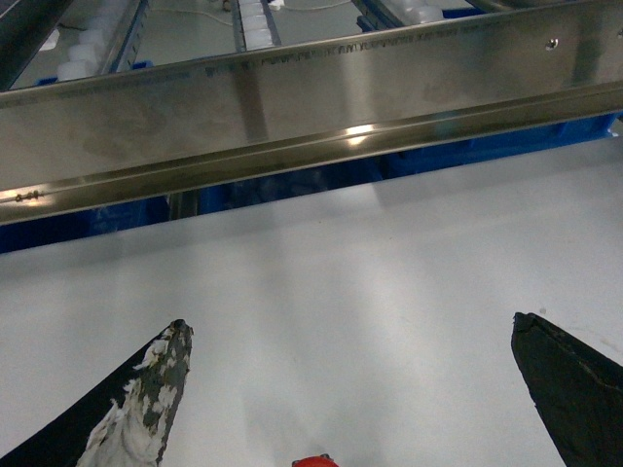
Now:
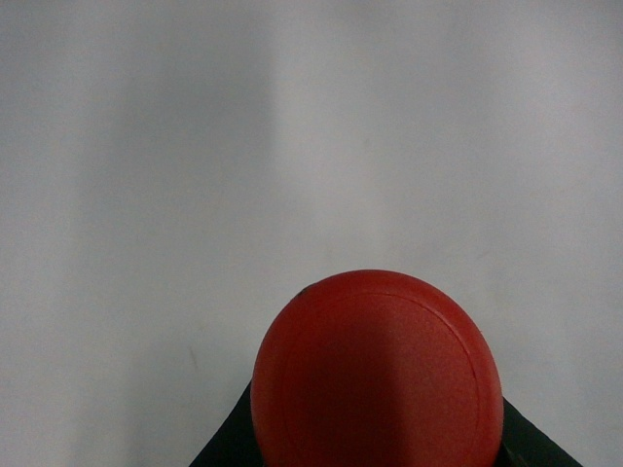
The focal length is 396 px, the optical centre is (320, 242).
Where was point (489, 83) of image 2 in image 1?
[350, 323]
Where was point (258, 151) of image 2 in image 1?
[226, 391]
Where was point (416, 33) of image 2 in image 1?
[307, 298]
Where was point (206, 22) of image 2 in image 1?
[188, 312]
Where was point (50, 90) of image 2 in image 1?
[100, 370]
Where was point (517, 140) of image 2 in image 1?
[368, 357]
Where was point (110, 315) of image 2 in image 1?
out of view
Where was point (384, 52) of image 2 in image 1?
[290, 313]
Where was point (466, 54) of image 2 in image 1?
[336, 307]
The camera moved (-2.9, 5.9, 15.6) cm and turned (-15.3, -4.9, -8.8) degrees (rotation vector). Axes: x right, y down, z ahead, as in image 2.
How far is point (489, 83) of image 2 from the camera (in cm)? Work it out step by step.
In image 1: (350, 323)
Lens distortion: small
With the camera's turn undone = (350, 323) rotated by (15.3, 4.9, 8.8) degrees = (379, 223)
Shift in y = 223 - 83 = 140 px
Pixels from centre = 223 - 242 = -19 px
Depth = (focal length * move down - pixels from centre * move ahead) / shift = (396 * 5.9 - (-19) * 15.6) / 140 = (2336.4 - (-296.4)) / 140 = 2632.8 / 140 = 18.8 cm
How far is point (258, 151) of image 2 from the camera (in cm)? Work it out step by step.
In image 1: (226, 391)
Lens distortion: small
With the camera's turn undone = (226, 391) rotated by (15.3, 4.9, 8.8) degrees = (253, 266)
Shift in y = 266 - 151 = 115 px
Pixels from centre = 266 - 242 = 24 px
Depth = (focal length * move down - pixels from centre * move ahead) / shift = (396 * 5.9 - 24 * 15.6) / 115 = (2336.4 - 374.4) / 115 = 1962 / 115 = 17.1 cm
